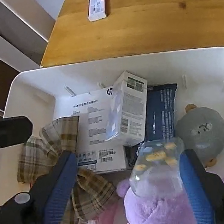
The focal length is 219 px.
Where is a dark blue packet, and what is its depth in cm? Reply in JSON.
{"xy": [160, 110], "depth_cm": 26.4}
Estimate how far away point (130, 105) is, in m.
0.252
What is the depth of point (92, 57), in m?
0.379
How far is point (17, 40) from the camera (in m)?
0.872
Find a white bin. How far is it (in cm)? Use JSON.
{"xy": [211, 75], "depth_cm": 26.1}
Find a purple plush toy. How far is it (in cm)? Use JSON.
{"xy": [158, 212], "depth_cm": 18.7}
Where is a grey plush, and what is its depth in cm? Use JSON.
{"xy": [200, 131], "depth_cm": 24.2}
